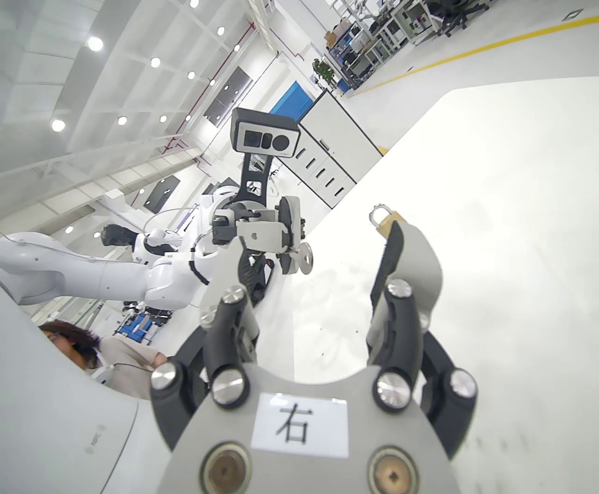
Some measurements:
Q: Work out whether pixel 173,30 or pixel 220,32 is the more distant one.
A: pixel 220,32
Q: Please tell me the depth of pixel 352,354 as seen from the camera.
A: 0.29 meters
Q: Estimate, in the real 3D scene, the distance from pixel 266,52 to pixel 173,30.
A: 2.48 meters
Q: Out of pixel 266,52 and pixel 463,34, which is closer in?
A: pixel 463,34
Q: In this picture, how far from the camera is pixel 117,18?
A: 2.76 meters
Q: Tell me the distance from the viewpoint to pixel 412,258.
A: 0.09 meters
